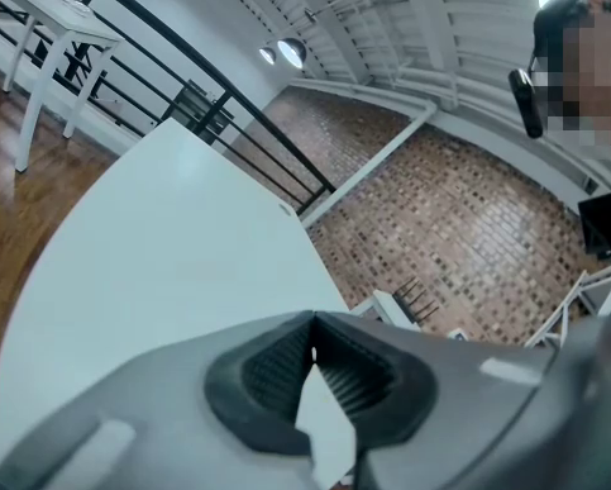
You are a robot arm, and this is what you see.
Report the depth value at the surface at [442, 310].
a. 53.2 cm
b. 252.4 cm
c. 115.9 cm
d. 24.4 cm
c

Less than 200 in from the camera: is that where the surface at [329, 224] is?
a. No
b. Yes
b

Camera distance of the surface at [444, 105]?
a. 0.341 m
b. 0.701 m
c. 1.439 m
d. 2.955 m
c

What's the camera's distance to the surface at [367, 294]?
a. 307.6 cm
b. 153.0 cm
b

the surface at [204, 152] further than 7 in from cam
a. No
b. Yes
b

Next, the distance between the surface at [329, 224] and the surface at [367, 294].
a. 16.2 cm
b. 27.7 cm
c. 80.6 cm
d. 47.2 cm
c

